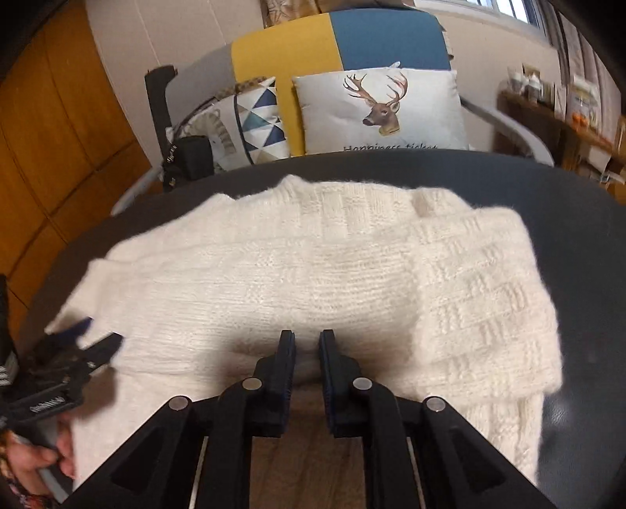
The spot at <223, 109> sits 65.4 cm from the camera.
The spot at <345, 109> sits 60.5 cm from the camera.
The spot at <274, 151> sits 75.3 cm from the camera.
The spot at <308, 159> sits 32.8 cm from the camera.
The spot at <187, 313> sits 16.3 cm from the camera.
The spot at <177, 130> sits 73.6 cm from the camera.
